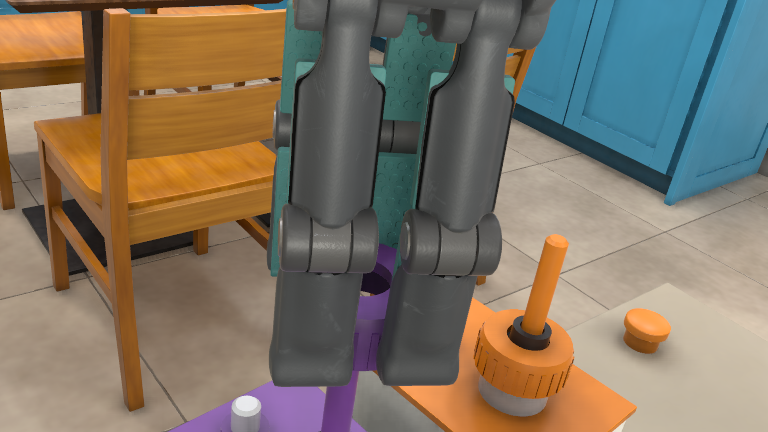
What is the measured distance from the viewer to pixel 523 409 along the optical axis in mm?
337

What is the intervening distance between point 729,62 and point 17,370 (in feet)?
7.859

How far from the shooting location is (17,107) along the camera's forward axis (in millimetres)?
2749

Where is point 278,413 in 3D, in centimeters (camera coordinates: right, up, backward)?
(-4.7, -8.8, -32.0)

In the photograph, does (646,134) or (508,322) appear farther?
(646,134)

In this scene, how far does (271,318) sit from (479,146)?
5.676ft

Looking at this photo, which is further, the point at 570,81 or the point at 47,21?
the point at 570,81

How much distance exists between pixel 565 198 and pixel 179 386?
164.1 centimetres

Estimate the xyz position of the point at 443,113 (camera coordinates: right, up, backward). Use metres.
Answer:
(0.013, 0.023, -0.161)

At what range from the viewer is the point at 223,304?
186.4 cm

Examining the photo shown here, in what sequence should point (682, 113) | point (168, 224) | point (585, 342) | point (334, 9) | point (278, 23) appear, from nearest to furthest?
point (334, 9) < point (585, 342) < point (278, 23) < point (168, 224) < point (682, 113)

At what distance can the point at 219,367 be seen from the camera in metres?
1.659

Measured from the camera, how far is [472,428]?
1.077 ft

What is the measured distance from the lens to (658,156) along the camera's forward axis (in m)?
2.758

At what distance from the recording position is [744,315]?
2154 mm

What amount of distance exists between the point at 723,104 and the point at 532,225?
2.951 ft

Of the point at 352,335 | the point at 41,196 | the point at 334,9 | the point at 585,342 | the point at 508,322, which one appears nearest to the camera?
the point at 334,9

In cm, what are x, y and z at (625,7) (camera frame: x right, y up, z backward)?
(91.9, 79.3, -274.7)

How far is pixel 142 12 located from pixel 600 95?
7.402ft

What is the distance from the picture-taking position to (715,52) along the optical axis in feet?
8.284

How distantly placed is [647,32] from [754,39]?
14.39 inches

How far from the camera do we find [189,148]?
1.350 meters
